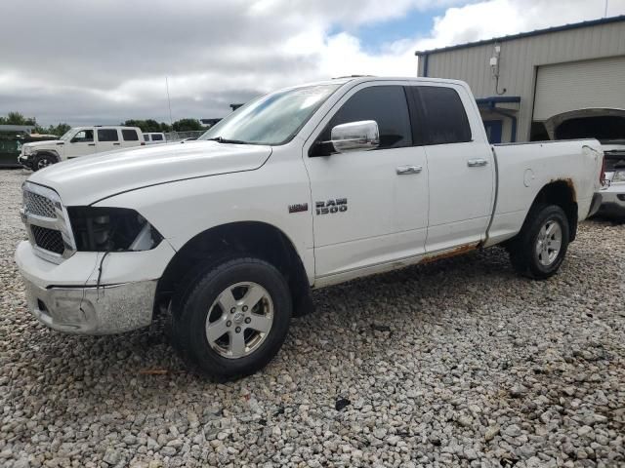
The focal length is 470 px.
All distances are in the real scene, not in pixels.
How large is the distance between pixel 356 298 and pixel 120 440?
2.51 meters

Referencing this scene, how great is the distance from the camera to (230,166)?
296cm

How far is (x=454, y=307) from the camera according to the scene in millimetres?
4355

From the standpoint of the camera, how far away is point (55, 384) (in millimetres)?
3088

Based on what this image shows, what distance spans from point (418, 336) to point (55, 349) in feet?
9.13

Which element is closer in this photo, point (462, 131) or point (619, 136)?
point (462, 131)

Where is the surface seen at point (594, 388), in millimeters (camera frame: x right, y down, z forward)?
(1764, 969, 2961)

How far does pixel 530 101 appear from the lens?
16.2 m

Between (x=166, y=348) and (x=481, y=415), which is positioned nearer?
(x=481, y=415)

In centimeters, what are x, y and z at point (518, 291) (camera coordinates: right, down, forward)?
(207, 57, 476)

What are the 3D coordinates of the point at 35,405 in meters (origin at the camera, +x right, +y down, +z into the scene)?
(-1.67, 1.04, 2.86)

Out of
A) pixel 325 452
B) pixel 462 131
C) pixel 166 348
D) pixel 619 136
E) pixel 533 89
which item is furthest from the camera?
pixel 533 89

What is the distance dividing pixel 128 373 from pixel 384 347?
1838 millimetres

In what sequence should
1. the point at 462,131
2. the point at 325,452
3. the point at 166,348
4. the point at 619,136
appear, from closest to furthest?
the point at 325,452, the point at 166,348, the point at 462,131, the point at 619,136

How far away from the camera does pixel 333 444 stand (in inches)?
99.4

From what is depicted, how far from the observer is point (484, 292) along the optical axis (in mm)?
4719

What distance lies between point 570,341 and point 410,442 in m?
1.83

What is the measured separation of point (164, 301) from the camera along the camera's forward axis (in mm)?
3053

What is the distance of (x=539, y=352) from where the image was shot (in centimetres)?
346

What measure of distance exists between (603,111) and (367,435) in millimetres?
11021

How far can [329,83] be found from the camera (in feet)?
12.4

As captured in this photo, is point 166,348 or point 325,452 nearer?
point 325,452

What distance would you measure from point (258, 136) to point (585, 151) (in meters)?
3.69
